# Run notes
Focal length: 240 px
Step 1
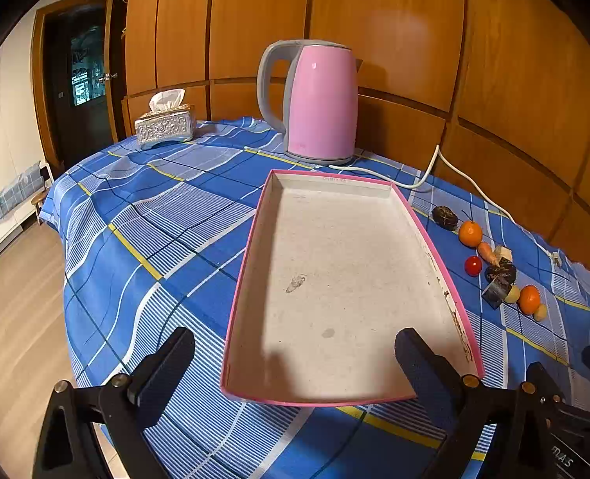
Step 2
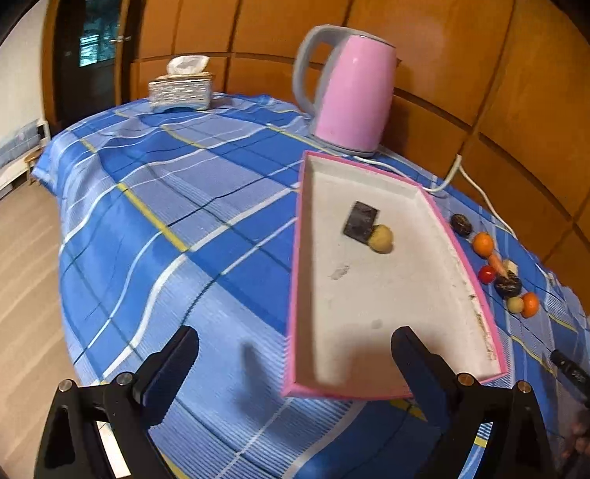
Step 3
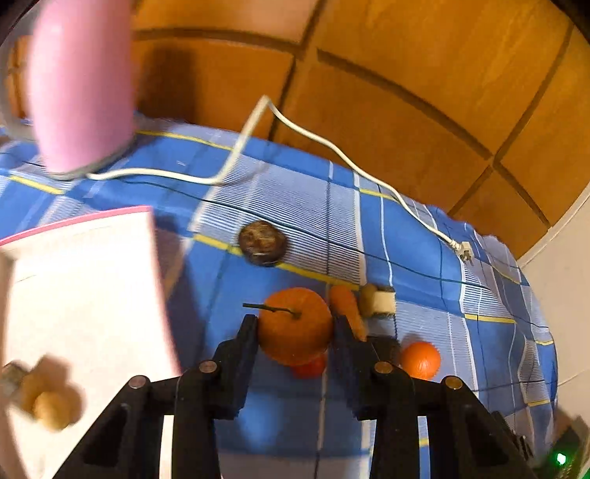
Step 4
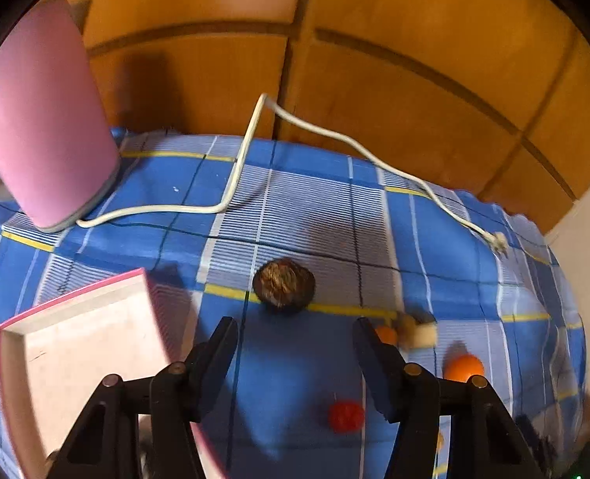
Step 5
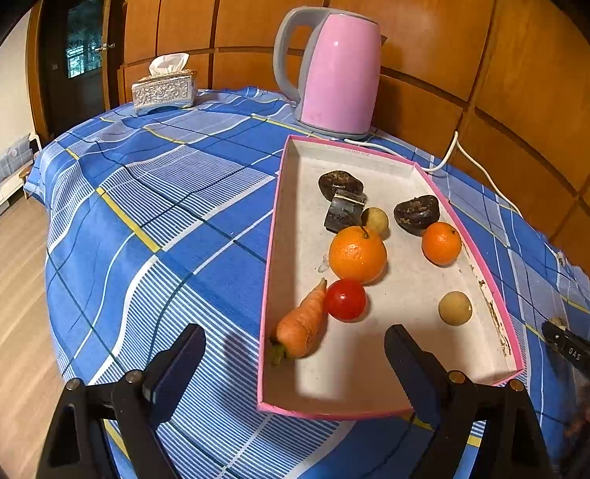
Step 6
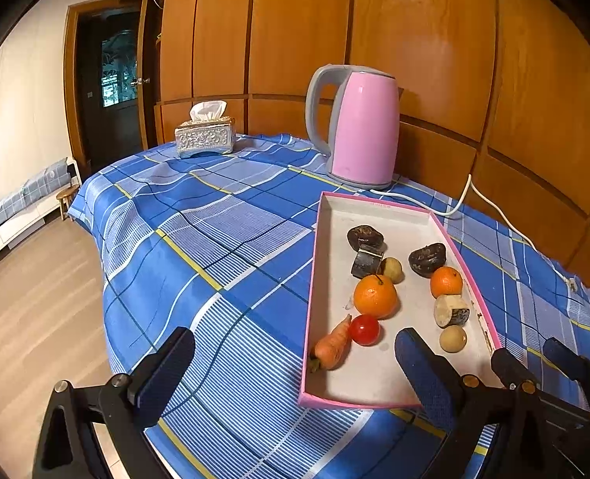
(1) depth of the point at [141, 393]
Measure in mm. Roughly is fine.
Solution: ~53 mm
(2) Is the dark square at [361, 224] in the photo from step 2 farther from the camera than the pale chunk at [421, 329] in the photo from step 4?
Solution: Yes
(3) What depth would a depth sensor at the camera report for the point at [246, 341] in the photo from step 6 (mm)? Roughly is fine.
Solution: ~192 mm
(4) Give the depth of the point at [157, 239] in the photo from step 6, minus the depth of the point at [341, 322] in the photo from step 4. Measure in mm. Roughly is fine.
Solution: 113 mm
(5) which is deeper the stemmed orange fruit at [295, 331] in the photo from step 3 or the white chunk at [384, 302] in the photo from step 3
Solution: The white chunk
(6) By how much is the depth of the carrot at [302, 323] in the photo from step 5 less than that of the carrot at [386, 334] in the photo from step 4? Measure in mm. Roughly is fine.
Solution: 43 mm
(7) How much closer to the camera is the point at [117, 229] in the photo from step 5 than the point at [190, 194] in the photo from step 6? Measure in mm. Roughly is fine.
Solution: 232 mm
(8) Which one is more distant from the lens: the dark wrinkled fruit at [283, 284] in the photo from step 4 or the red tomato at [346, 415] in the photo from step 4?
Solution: The dark wrinkled fruit
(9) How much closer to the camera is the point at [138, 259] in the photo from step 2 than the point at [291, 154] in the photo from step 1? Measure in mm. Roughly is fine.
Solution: 267 mm
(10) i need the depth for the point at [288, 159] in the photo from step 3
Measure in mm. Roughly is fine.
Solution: ~329 mm
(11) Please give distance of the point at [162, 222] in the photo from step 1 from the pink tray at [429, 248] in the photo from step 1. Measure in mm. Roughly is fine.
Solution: ~325 mm
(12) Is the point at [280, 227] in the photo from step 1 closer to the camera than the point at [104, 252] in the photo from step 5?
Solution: No
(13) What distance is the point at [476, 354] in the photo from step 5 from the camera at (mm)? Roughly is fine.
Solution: ~133 mm
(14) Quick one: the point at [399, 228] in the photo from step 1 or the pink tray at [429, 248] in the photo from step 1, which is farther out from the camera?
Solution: The point at [399, 228] in the photo from step 1
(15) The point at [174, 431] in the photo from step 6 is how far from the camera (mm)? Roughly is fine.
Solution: ~149 mm
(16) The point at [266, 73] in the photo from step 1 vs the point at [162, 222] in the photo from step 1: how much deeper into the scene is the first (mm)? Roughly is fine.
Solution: ~70 mm
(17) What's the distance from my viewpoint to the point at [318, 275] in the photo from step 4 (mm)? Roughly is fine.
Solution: ~201 mm
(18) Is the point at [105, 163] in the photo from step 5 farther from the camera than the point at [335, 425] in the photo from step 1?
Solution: Yes
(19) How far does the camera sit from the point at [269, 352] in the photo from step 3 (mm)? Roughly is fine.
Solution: ~107 mm
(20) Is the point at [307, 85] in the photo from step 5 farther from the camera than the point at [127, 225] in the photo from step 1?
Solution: Yes
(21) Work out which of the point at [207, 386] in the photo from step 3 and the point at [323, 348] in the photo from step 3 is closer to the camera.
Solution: The point at [207, 386] in the photo from step 3
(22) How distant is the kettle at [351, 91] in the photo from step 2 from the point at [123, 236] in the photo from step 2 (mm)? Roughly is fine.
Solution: ~399 mm
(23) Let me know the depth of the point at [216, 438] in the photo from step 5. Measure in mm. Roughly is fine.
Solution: ~114 mm
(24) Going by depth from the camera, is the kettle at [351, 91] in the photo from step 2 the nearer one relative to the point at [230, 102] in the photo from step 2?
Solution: Yes
